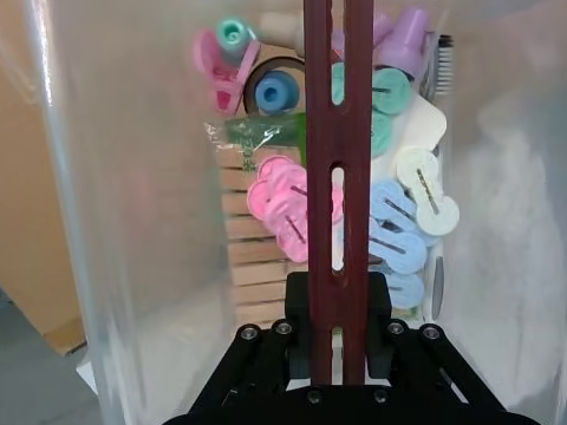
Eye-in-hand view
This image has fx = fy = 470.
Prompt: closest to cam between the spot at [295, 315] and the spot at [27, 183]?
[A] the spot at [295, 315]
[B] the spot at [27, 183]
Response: A

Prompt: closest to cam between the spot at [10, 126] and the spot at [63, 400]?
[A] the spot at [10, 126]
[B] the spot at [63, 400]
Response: A

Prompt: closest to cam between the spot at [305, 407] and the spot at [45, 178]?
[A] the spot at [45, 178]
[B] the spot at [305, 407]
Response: B

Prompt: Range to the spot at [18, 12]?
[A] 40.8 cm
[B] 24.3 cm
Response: A

